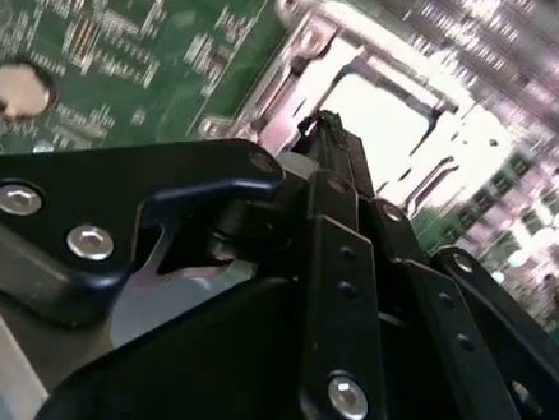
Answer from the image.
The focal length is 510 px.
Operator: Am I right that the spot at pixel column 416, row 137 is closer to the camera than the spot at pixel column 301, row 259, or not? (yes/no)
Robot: no
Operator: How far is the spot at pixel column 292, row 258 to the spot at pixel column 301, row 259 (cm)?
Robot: 0.7
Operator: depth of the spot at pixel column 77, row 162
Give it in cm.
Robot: 8.9
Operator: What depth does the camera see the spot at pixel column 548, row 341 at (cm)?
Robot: 10.6
